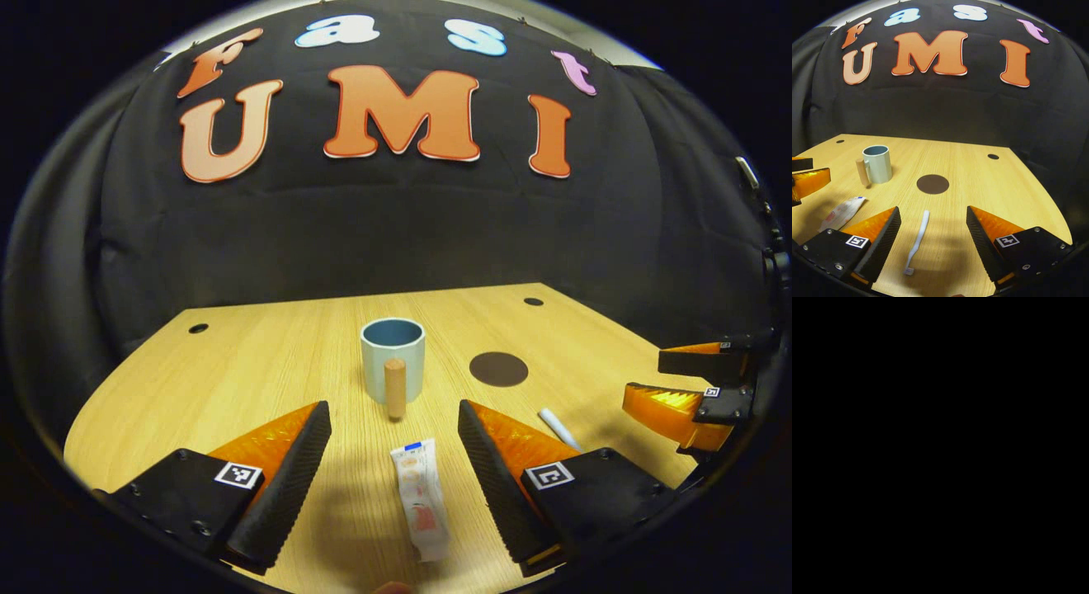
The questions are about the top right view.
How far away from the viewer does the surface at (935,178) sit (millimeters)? around 376 mm
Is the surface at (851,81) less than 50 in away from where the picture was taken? yes
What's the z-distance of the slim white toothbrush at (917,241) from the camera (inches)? around 7.0 in
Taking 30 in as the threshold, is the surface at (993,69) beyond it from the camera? no
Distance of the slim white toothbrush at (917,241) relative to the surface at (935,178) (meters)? around 0.219 m
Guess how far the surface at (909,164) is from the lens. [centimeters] around 44.3 cm
